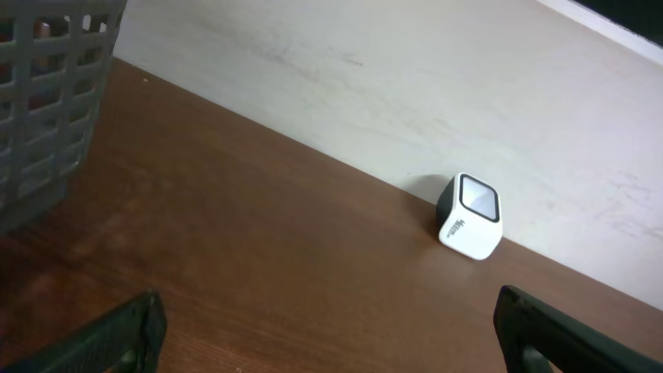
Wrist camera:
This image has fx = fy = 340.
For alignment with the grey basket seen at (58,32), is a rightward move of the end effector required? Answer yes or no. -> no
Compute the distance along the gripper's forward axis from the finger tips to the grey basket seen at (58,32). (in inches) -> It's 5.8 inches.
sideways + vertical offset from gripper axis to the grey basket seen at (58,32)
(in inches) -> Move the gripper 6.4 inches left and 2.7 inches up.
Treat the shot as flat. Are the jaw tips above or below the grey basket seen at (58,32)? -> In the shot, the jaw tips are below the grey basket seen at (58,32).
